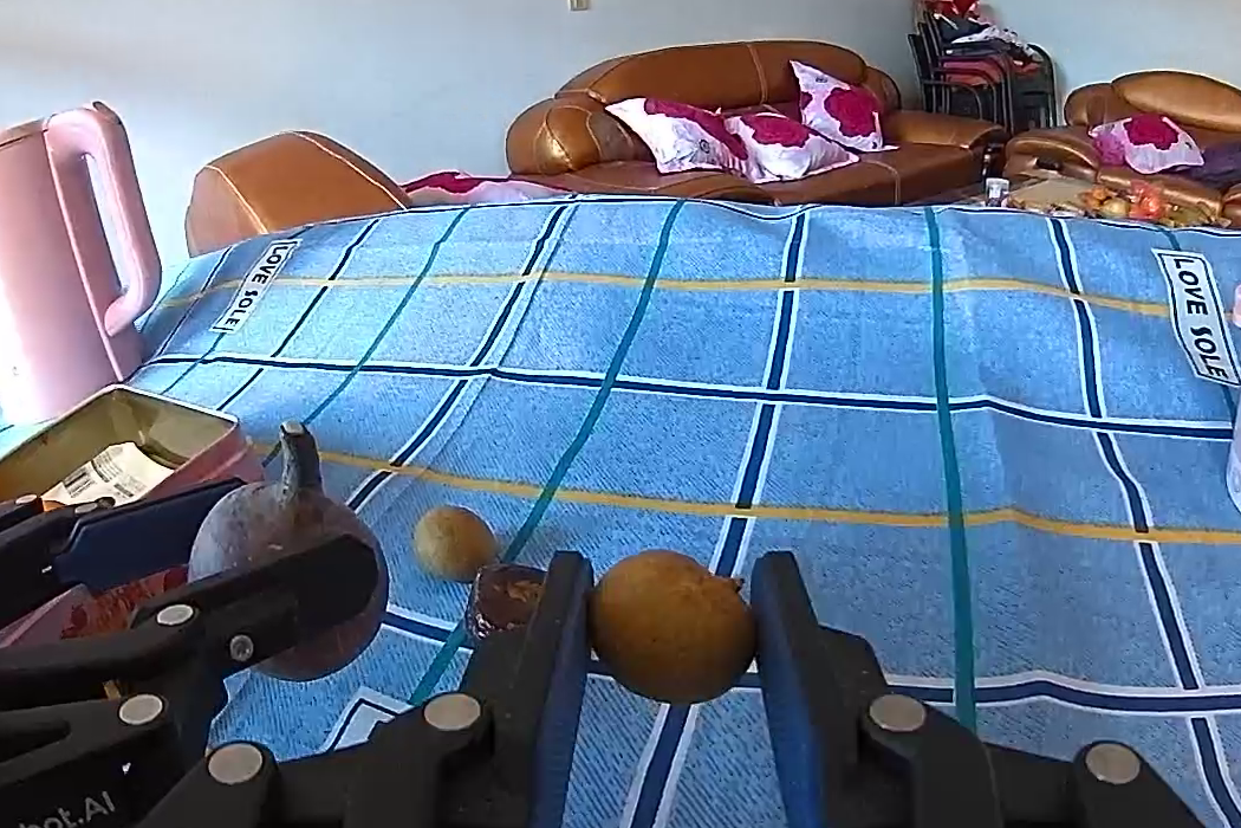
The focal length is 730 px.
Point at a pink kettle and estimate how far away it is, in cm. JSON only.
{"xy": [50, 299], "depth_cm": 37.7}
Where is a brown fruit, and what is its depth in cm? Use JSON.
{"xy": [259, 523], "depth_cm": 13.8}
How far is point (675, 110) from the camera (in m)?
2.35
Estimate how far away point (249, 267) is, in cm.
49.6
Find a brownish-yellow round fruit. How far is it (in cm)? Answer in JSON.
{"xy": [673, 631], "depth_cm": 10.4}
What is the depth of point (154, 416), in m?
0.31
